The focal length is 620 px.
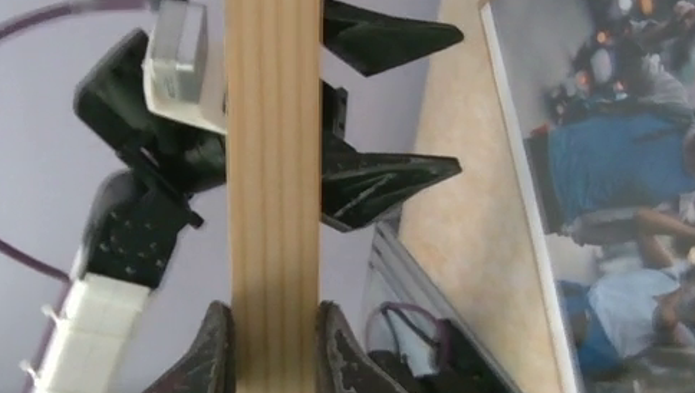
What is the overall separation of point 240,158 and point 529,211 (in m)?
0.484

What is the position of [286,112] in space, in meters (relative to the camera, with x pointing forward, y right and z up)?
(0.121, -0.012, 0.016)

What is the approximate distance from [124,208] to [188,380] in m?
0.347

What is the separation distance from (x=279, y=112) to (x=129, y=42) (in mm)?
302

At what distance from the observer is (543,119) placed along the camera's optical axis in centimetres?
54.5

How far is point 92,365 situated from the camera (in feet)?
1.485

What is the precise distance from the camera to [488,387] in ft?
2.055

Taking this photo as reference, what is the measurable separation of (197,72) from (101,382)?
27.4cm

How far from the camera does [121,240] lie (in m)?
0.417

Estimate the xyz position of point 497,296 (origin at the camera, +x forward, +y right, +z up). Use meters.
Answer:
(0.621, 0.146, -0.099)

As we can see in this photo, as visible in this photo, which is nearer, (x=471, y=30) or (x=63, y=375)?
(x=63, y=375)

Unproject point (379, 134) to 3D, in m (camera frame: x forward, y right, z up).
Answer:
(0.829, 0.040, 0.081)

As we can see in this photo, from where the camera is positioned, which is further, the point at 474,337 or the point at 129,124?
the point at 474,337

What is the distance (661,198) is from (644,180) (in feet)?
0.064

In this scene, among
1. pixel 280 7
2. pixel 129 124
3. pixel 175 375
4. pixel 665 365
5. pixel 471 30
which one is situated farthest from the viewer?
pixel 471 30

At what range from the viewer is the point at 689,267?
0.412 metres

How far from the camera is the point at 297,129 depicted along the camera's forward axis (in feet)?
0.399

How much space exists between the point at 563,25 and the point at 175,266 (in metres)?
0.544

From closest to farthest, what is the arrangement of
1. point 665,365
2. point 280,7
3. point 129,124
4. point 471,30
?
1. point 280,7
2. point 129,124
3. point 665,365
4. point 471,30

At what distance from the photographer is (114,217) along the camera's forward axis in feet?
1.347

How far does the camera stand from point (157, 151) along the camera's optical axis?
0.417 m

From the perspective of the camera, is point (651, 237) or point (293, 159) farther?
point (651, 237)

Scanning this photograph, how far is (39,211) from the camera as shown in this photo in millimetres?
709
